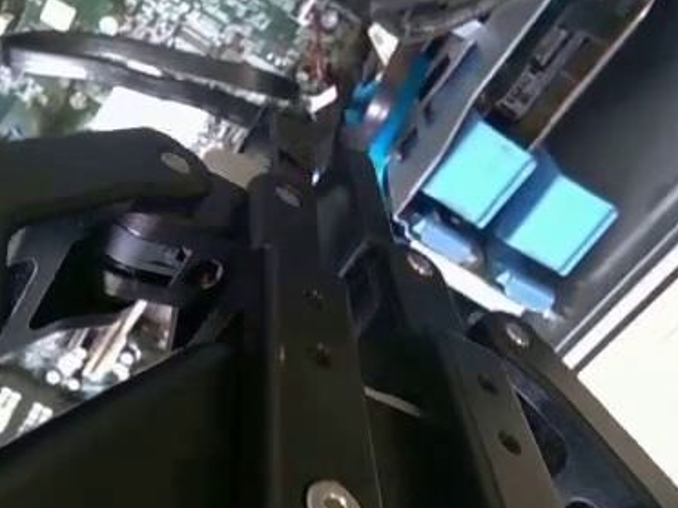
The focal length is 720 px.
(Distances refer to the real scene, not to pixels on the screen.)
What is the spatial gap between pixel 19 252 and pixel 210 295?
3.0 centimetres

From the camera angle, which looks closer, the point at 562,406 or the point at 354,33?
the point at 562,406

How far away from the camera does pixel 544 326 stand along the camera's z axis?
24.7 cm

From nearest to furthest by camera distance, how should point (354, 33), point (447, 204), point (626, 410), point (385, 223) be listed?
point (385, 223)
point (447, 204)
point (354, 33)
point (626, 410)

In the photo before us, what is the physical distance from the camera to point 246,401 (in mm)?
79

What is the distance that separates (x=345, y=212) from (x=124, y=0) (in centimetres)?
22.9

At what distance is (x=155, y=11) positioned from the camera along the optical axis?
0.32 m

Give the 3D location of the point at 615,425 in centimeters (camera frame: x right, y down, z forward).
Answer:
(3.9, 2.4, 10.7)

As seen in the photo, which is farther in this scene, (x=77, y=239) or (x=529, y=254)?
(x=529, y=254)

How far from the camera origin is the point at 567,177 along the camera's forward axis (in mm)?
213

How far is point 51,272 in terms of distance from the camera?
0.09 meters

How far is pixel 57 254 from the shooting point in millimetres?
91

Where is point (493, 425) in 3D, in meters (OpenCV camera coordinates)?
(0.017, 0.019, 0.086)

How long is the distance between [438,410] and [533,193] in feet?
0.47

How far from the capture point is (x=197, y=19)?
1.042ft

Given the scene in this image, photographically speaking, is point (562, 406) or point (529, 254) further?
point (529, 254)

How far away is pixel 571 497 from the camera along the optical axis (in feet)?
0.34

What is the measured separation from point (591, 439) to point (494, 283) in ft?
0.43

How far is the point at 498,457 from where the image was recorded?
3.19 inches

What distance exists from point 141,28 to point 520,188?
193mm

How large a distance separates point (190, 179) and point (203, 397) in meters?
0.04

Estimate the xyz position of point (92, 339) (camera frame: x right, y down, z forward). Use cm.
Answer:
(-13.8, 4.8, 39.9)

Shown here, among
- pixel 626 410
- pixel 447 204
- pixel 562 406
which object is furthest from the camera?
pixel 626 410
